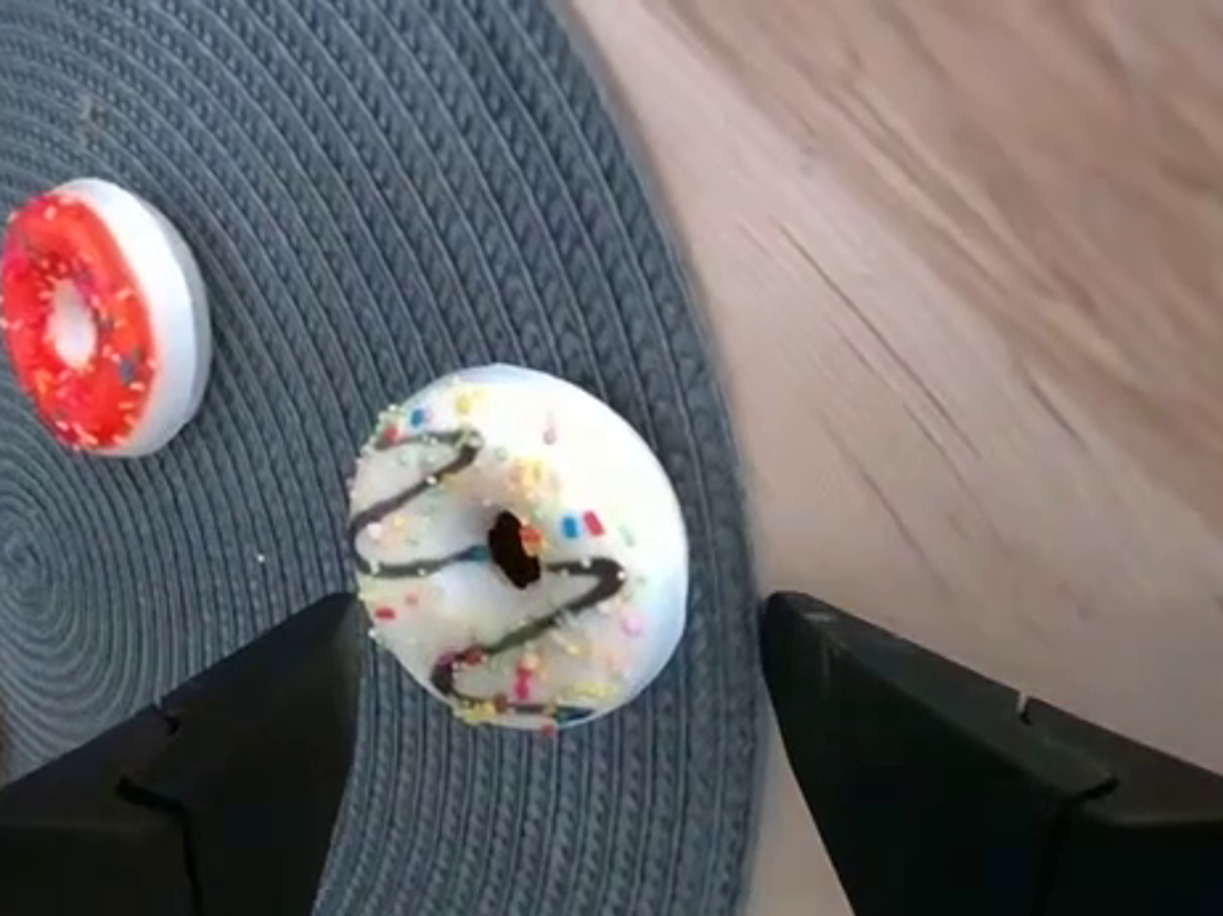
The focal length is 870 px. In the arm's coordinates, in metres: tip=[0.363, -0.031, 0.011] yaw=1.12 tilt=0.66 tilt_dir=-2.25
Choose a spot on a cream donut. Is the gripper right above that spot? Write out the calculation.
Cream donut: pixel (520, 546)
Spot straight below the gripper: (582, 629)
Gap right in the picture ~ -0.006 m
Gap up in the picture ~ 0.010 m
Picture right, in the arm's axes = (cos(yaw), sin(yaw)) = (cos(1.12), sin(1.12)) = (0.436, 0.900)
Picture up, in the arm's axes = (-sin(yaw), cos(yaw)) = (-0.900, 0.436)
Move = gap right * picture right + gap up * picture up = -0.006 * (0.436, 0.900) + 0.010 * (-0.900, 0.436) = (-0.012, -0.001) m
New position = tip + move = (0.363, -0.031) + (-0.012, -0.001) = (0.351, -0.032) m
Distance to move = sqrt((-0.012)**2 + (-0.001)**2) = 0.012 m
Lined up (within 0.02 m)? 0.012 < 0.02, so yes
